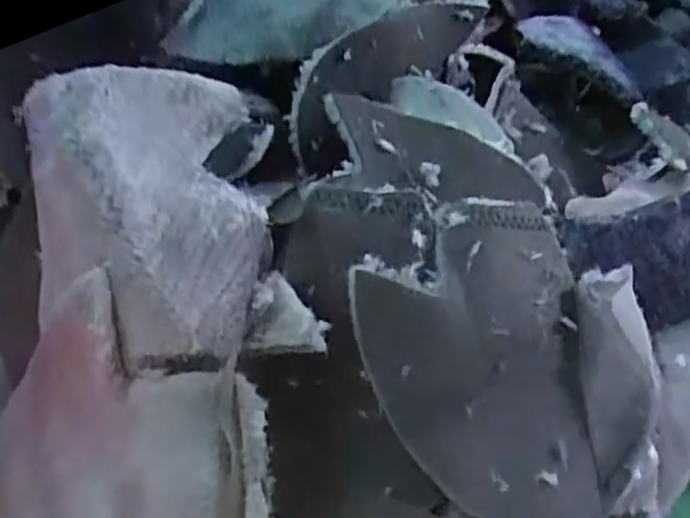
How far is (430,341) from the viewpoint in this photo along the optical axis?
1.434 feet

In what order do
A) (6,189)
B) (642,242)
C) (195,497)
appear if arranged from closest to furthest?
1. (195,497)
2. (642,242)
3. (6,189)

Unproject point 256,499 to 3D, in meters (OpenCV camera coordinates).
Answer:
(-0.042, 0.114, 0.333)

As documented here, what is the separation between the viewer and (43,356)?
0.402 meters

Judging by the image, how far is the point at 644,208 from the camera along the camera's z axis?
0.548m

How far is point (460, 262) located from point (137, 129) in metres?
0.213

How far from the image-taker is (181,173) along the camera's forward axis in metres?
0.406

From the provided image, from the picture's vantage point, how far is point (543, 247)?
482mm

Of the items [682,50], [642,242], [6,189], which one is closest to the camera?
[642,242]

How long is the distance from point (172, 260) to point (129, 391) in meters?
0.073

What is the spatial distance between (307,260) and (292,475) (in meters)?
0.129

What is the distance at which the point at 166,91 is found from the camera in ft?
1.344

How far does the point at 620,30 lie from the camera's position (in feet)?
2.407

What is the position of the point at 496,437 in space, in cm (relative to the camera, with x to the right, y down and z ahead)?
(9.3, 11.0, 43.3)

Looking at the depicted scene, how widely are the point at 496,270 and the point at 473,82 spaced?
264 mm

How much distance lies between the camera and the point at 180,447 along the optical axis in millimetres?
353

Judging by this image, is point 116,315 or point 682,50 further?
point 682,50

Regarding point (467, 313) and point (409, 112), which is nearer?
point (467, 313)

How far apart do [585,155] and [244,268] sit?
1.413 ft

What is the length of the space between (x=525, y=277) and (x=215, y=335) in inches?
8.41

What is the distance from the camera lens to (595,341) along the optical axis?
0.465 metres

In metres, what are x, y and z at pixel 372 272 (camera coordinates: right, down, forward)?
(0.017, 0.008, 0.434)

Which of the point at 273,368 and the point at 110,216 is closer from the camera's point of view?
the point at 110,216
